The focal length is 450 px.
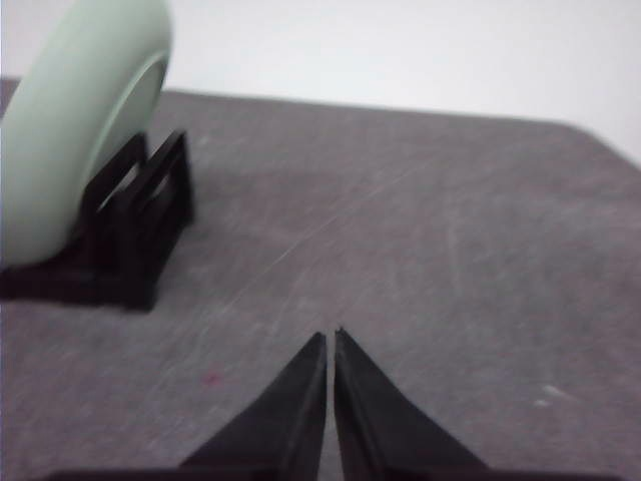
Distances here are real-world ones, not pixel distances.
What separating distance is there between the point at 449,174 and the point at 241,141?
243 millimetres

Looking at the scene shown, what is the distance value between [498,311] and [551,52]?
492 millimetres

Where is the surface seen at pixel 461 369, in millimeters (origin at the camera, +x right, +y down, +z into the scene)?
(79, 77, 270)

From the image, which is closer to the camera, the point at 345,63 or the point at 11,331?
the point at 11,331

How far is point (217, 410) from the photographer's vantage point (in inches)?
9.21

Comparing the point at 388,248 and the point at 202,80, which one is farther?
the point at 202,80

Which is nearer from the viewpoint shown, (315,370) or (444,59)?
(315,370)

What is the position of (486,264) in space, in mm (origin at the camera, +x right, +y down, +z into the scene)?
(126, 20, 365)

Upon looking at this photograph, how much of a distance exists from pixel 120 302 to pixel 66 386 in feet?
0.204

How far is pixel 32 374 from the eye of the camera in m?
0.242

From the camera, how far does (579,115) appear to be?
68.9 centimetres

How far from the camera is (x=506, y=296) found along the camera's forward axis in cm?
33.3

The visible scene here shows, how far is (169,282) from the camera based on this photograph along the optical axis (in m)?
0.315

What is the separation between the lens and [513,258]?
0.376 meters

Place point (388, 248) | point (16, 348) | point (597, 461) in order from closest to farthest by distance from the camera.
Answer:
point (597, 461)
point (16, 348)
point (388, 248)

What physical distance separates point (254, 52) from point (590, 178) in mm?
474

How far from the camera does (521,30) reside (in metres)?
0.629

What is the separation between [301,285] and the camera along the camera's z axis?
324 mm

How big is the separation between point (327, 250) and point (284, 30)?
1.356 ft

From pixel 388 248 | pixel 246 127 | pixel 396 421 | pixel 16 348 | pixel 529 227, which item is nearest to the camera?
pixel 396 421

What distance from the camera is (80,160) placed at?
8.67 inches

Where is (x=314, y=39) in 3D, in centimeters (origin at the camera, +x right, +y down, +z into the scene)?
(-2.0, -28.3, 64.4)

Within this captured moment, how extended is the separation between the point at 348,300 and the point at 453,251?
11.5 centimetres
